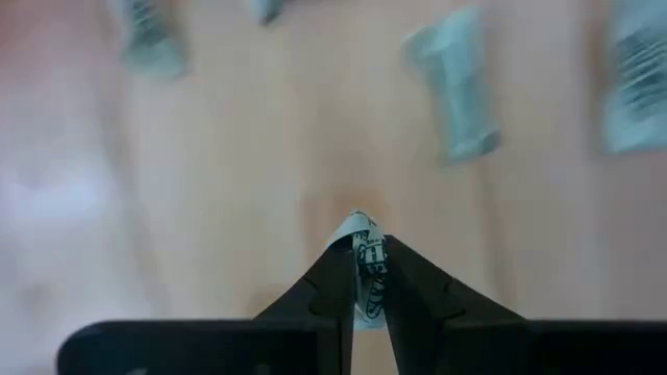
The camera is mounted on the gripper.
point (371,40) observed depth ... 0.15 m.
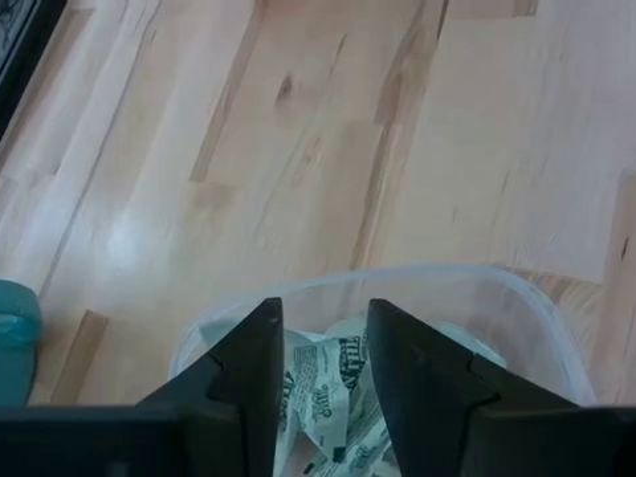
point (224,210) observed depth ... 0.25 m.
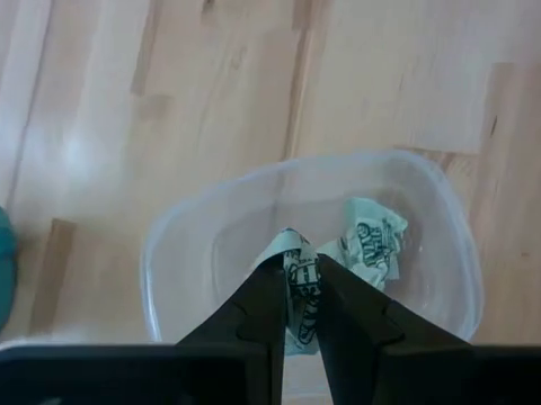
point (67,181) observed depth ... 0.26 m.
